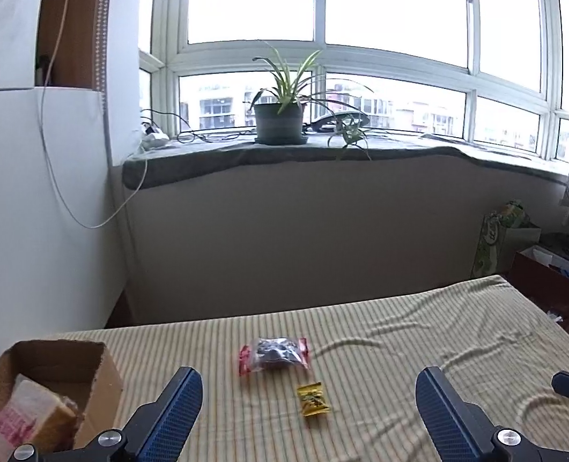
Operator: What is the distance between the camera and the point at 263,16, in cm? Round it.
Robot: It's about 133 centimetres away.
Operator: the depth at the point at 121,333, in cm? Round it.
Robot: Its depth is about 42 centimetres.
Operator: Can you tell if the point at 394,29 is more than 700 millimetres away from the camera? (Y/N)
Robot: Y.
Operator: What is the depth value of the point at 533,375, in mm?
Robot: 303 millimetres or so.
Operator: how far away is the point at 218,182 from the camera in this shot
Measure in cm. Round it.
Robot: About 79 centimetres from the camera.
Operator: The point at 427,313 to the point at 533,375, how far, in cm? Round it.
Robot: Estimated: 19 centimetres.
